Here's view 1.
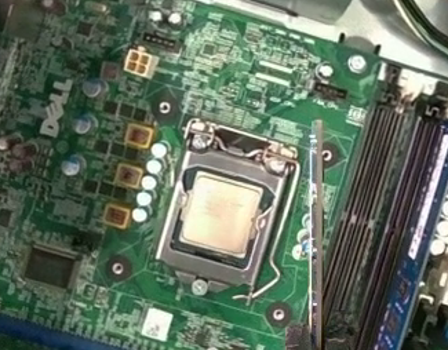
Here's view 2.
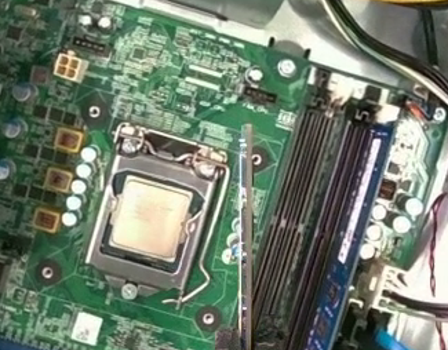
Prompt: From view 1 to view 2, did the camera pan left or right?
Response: right

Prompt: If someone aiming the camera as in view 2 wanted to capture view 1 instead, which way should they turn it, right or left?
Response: left

